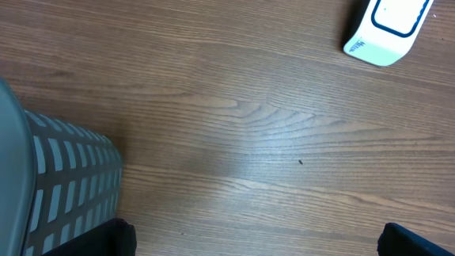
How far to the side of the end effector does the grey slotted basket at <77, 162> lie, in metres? 0.152 metres left, approximately.
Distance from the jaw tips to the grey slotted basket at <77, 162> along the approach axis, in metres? Still 0.119 metres.
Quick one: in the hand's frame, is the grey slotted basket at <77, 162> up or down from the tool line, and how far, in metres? Go 0.039 metres down.
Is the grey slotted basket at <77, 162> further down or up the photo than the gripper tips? The grey slotted basket at <77, 162> is further up in the photo.
